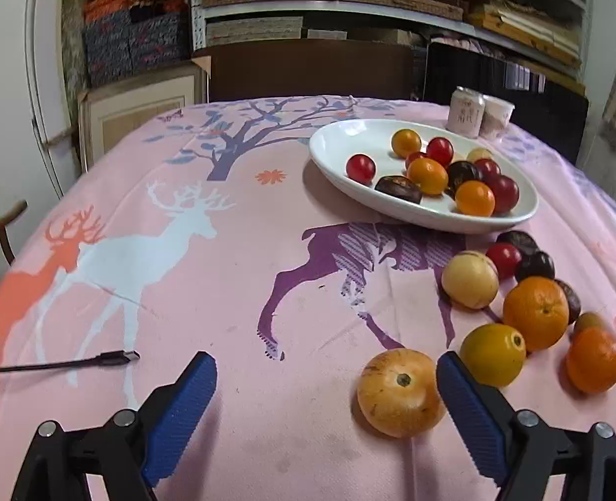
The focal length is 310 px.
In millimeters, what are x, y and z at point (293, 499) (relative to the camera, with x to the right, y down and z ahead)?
(-8, 107, 99)

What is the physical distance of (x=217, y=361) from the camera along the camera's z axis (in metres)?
0.156

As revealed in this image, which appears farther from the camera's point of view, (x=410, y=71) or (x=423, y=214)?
(x=410, y=71)

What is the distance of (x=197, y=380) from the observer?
93 millimetres

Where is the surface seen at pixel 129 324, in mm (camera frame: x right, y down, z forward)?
(-117, 45, 170)

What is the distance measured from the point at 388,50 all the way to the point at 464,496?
4.412 feet

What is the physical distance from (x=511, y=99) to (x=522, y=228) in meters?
1.192

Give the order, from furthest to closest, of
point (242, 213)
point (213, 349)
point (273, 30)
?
1. point (273, 30)
2. point (242, 213)
3. point (213, 349)

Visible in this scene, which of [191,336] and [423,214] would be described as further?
[423,214]

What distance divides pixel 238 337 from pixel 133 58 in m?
1.489

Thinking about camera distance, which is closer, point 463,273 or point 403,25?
point 463,273

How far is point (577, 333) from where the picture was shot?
0.476ft

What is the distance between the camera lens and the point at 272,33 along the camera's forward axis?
3.353 ft

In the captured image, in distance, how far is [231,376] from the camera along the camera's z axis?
0.149 meters

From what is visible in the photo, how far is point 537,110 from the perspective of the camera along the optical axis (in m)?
1.018

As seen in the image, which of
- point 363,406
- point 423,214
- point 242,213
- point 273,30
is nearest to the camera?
point 363,406

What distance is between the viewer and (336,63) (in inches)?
41.66

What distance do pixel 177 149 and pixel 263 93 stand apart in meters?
0.853

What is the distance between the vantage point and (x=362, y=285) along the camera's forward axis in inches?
8.02

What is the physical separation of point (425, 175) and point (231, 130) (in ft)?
1.052

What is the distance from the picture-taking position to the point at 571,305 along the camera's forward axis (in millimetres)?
159

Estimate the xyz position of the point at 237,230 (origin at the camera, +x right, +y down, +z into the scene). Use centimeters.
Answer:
(-5.9, -1.7, 25.1)

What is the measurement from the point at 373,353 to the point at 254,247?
0.121m
